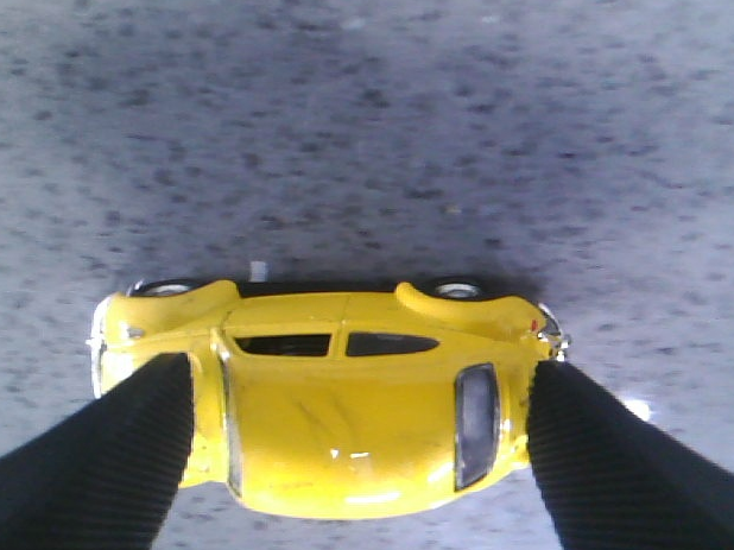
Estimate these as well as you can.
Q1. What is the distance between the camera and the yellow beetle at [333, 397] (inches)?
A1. 4.4

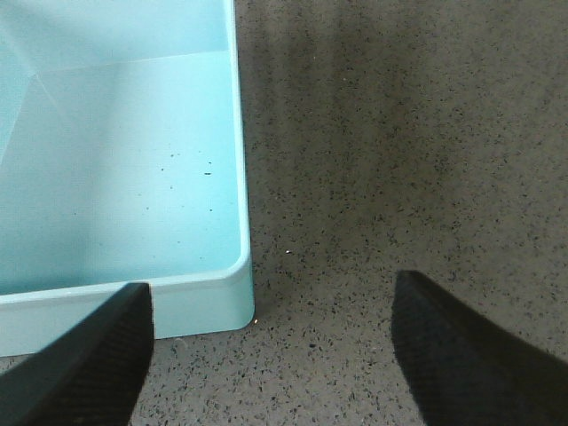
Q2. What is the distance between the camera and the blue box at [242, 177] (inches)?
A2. 9.1

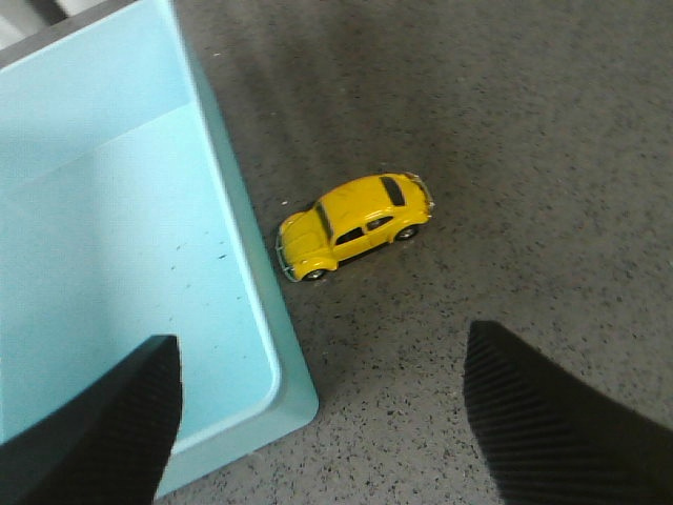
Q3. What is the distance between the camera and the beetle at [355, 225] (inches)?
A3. 13.0

